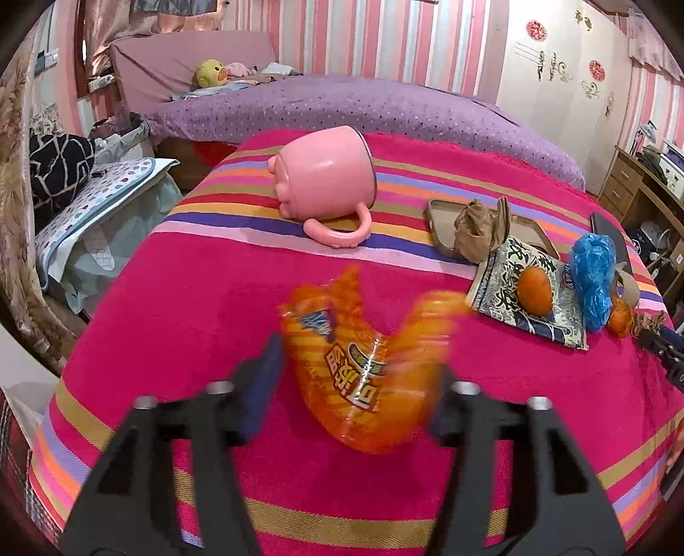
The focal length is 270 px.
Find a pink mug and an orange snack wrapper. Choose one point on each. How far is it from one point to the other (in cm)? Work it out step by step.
Pink mug: pixel (324, 172), depth ≈ 18.3 cm
Orange snack wrapper: pixel (371, 387), depth ≈ 10.1 cm
Offset in the image plane ≈ 12.3 cm
Depth offset = 18.3 − 10.1 = 8.2 cm
Distance = √(offset in the image plane² + depth offset²) = √(12.3² + 8.2²) = 14.8 cm
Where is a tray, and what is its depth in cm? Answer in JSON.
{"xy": [440, 211], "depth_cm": 24.4}
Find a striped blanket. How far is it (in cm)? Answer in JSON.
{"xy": [193, 306], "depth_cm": 15.5}
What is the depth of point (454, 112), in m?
0.857
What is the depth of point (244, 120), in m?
0.866
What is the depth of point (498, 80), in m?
1.495
